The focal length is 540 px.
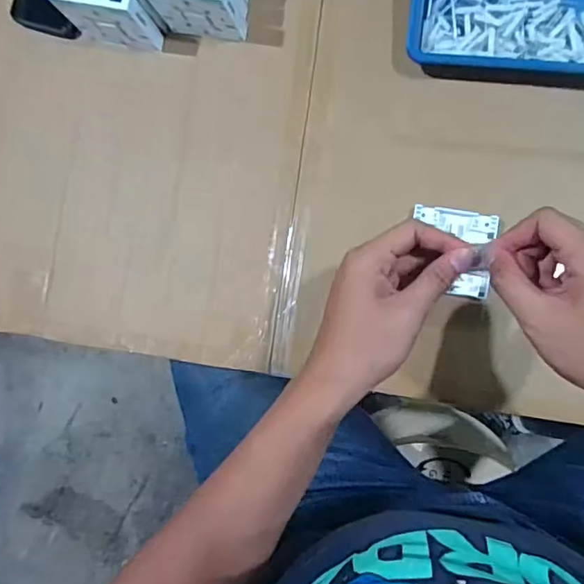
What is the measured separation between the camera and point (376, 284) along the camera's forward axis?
14.25 inches

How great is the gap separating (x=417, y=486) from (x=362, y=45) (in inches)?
18.47

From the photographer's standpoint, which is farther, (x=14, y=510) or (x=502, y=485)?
(x=14, y=510)

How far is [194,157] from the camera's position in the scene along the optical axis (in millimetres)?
635

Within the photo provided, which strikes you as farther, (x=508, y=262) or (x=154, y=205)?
(x=154, y=205)

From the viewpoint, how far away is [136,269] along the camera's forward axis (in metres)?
0.653

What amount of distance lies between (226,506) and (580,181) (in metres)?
0.466

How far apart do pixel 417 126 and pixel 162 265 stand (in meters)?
0.332

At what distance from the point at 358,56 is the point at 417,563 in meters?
0.496

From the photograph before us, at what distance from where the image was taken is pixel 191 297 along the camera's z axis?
0.625m

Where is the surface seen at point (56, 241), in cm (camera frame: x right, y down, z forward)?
(-27.4, -6.0, 66.0)

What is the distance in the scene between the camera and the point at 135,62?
24.94 inches

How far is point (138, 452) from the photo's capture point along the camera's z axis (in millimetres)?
1425

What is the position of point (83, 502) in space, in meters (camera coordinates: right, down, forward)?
(-0.527, 0.536, 1.439)

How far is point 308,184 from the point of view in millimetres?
594

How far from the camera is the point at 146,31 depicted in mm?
588

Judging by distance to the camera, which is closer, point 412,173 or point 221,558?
point 221,558

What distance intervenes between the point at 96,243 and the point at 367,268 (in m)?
0.406

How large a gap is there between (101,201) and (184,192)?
0.099 m

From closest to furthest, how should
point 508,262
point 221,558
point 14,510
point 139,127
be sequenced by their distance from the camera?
point 508,262 → point 221,558 → point 139,127 → point 14,510

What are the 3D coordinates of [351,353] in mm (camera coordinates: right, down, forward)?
(41, 42, 366)

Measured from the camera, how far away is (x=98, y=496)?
4.710 feet

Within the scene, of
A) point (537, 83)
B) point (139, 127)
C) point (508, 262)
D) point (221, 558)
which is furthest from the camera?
point (139, 127)
